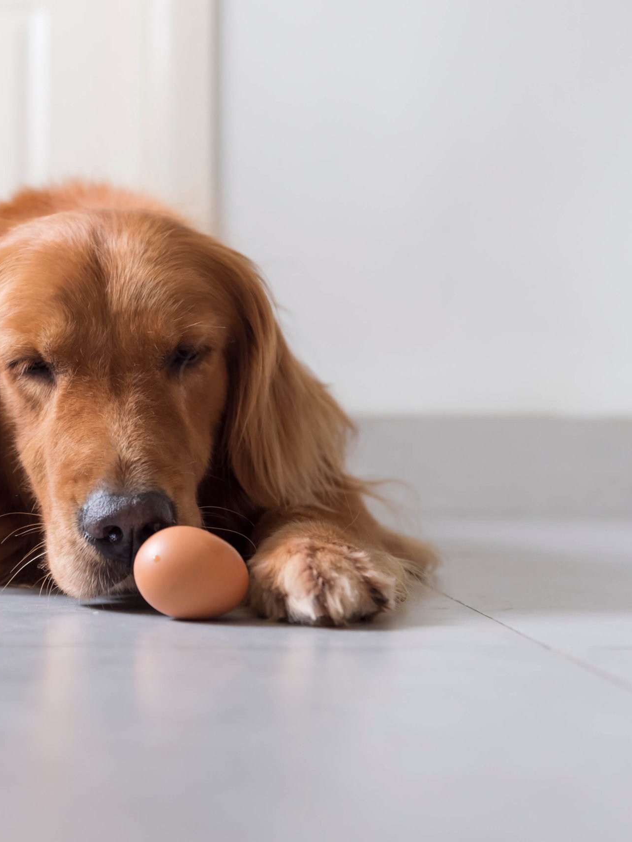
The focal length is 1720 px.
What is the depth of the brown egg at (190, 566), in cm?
79.6
